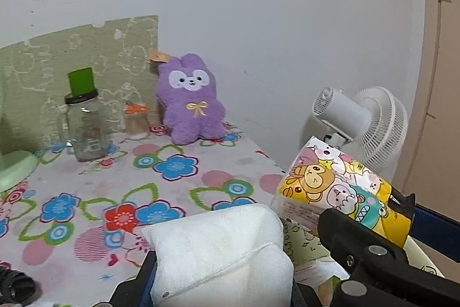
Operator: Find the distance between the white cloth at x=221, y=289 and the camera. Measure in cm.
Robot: 9.2 centimeters
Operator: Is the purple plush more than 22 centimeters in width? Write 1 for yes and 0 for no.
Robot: 0
